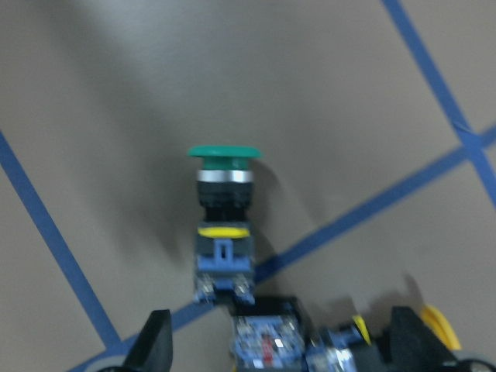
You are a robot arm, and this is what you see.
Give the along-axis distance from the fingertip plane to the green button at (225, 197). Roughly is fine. approx. 4 centimetres
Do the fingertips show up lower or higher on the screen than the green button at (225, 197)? lower
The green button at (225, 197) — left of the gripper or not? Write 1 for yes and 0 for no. 1
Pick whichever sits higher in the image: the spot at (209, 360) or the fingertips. the fingertips
